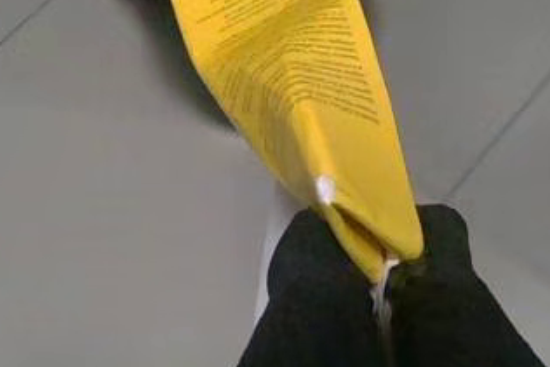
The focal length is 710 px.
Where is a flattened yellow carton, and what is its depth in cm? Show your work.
Pixel: (267, 21)
Endpoints: (199, 75), (363, 10)
Span in the image = √((363 − 199)² + (75 − 10)²) = 176 px
Actual span ≈ 3.2 cm
Depth = focal length × actual span ÷ span in the image = 710 × 3.2 ÷ 176 = 12.9 cm
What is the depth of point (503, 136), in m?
0.72
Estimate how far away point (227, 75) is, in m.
0.13
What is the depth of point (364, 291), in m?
0.08
